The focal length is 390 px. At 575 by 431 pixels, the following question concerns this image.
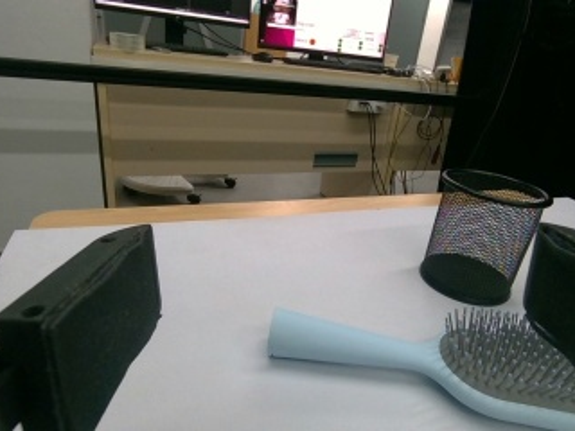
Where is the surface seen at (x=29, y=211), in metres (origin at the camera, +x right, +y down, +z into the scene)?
(-0.838, -0.015, 1.287)

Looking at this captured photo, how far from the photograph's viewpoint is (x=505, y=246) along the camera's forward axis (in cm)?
31.4

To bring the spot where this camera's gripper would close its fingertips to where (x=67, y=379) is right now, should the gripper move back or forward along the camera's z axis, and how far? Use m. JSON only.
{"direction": "back", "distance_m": 0.054}

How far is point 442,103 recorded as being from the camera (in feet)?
4.613

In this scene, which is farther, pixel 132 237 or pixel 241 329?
pixel 241 329

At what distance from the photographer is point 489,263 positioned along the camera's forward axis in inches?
12.59

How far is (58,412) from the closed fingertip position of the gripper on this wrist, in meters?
0.075

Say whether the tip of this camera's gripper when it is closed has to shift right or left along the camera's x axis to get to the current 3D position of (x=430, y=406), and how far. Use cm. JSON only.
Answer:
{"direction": "right", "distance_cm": 7.2}

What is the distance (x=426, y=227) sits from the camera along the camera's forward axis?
48.1 cm

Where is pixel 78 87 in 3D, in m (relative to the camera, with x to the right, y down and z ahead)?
(-0.642, -0.395, 1.210)

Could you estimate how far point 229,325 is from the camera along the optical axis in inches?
10.98

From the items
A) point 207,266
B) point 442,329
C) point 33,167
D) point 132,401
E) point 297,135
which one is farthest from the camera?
point 297,135

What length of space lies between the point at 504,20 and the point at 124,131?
4.425 feet

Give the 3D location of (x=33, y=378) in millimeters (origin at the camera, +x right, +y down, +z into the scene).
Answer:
(-37, 24, 57)

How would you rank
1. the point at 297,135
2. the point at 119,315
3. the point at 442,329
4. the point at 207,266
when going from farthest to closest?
the point at 297,135 > the point at 207,266 > the point at 442,329 > the point at 119,315

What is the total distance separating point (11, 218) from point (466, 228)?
141.0 cm

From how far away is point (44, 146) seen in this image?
1.232 metres

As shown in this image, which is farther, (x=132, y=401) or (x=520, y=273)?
(x=520, y=273)

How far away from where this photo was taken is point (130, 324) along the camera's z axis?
79mm

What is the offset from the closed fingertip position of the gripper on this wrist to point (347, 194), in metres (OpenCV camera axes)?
(0.306, -0.116, 1.936)

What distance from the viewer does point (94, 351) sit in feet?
0.218

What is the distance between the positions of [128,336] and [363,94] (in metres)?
1.277

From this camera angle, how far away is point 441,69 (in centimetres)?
168.1

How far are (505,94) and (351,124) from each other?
579 millimetres

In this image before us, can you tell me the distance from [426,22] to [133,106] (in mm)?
2836

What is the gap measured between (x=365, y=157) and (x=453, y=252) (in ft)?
4.719

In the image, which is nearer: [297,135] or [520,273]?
[520,273]
